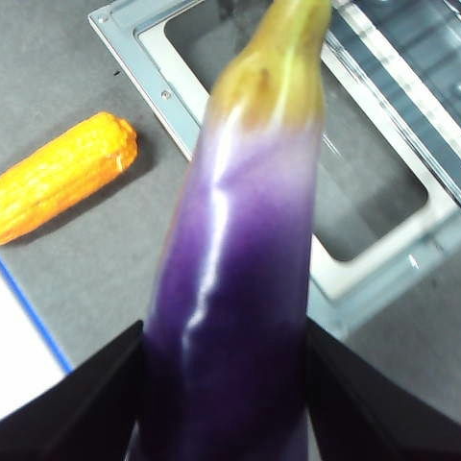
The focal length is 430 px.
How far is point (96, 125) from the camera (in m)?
0.299
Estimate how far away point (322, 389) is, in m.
0.096
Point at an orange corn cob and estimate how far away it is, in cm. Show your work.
Location: (82, 160)
Endpoints: (31, 155), (65, 208)
Size in the image = √((65 - 31)² + (208 - 155)²) = 63 px
True size ≈ 4.2 cm
Depth = focal length × true size / size in the image = 430 × 4.2 / 63 = 28.7 cm
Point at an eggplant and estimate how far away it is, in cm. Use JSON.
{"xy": [225, 340], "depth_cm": 9.7}
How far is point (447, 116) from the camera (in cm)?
31.5
